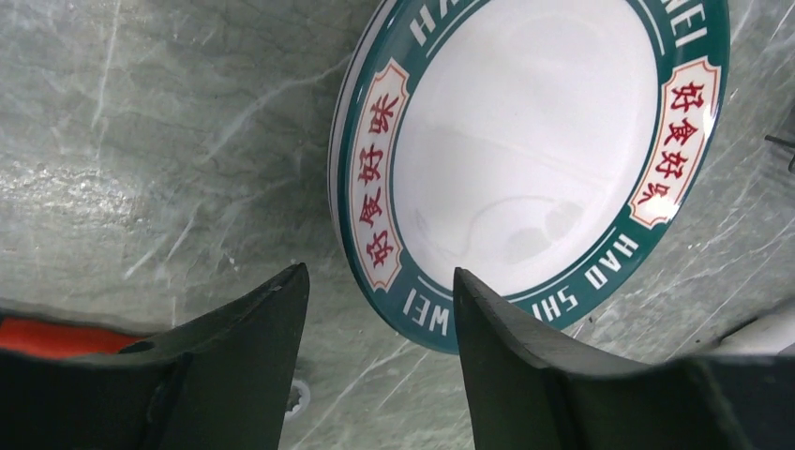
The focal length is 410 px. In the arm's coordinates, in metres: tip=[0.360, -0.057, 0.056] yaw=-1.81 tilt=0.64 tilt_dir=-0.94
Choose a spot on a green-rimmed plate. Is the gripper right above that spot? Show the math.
Green-rimmed plate: at (525, 117)
Where the gripper would land: (370, 264)
Gap right in the picture ≈ 0.080 m
Gap up in the picture ≈ 0.049 m
Picture right, in the arm's axes = (cos(yaw), sin(yaw)) = (cos(-1.81), sin(-1.81)) = (-0.237, -0.972)
Picture up, in the arm's axes = (-sin(yaw), cos(yaw)) = (0.972, -0.237)
Move = gap right × picture right + gap up × picture up = 0.080 × (-0.237, -0.972) + 0.049 × (0.972, -0.237) = (0.029, -0.089) m
Target = tip + move = (0.360, -0.057) + (0.029, -0.089) = (0.389, -0.146) m
Length of the move = √(0.029² + (-0.089)²) = 0.094 m
Lined up (within 0.02 m)? 0.094 ≥ 0.02, so no
